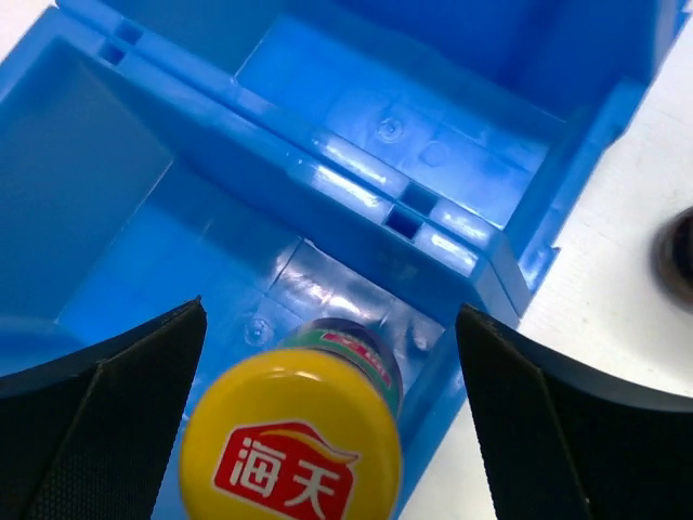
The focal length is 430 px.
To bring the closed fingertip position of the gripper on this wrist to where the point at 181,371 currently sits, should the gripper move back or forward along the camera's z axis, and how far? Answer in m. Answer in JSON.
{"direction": "back", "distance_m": 0.018}

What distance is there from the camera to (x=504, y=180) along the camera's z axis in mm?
264

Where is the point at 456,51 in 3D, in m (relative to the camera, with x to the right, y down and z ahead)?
(0.070, -0.137, 0.269)

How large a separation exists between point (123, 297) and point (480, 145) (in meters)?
0.243

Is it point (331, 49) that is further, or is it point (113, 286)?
point (331, 49)

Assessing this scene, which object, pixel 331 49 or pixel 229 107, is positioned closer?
pixel 229 107

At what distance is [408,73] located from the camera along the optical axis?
0.280 metres

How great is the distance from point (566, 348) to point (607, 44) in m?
0.162

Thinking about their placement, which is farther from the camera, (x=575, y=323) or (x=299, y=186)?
(x=575, y=323)

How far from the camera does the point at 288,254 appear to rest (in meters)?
0.261

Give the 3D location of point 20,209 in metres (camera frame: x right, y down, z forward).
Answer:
(-0.152, -0.026, 0.195)

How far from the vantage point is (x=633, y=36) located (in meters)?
0.197

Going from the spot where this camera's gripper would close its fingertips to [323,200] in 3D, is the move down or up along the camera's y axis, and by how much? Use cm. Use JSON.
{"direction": "up", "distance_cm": 4.1}

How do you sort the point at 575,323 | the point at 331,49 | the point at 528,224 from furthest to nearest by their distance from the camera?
the point at 331,49, the point at 575,323, the point at 528,224

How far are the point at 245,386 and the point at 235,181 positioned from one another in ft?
0.597

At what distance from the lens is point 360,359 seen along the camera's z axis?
9.7 centimetres

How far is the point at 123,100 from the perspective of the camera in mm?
201

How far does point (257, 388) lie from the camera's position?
0.200ft

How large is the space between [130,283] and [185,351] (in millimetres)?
154

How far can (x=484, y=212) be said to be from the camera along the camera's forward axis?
0.260 metres

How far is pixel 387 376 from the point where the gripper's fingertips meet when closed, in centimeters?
4.0

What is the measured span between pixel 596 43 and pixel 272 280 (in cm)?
21.4

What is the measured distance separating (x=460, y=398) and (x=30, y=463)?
0.164m

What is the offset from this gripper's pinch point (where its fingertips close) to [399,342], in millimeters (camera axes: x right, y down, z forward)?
(37, 28, 98)

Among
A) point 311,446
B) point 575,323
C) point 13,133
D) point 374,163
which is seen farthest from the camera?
point 575,323

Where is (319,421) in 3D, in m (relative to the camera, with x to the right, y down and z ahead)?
(-0.004, 0.022, 0.060)

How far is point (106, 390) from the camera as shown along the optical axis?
91 millimetres
